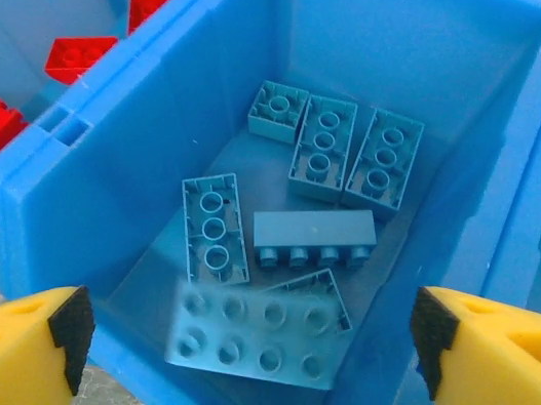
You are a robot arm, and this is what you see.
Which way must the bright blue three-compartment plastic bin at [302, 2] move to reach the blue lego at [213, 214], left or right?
left
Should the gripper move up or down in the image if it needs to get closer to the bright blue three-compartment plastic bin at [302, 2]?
up
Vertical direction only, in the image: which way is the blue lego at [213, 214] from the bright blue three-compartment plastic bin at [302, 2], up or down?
down
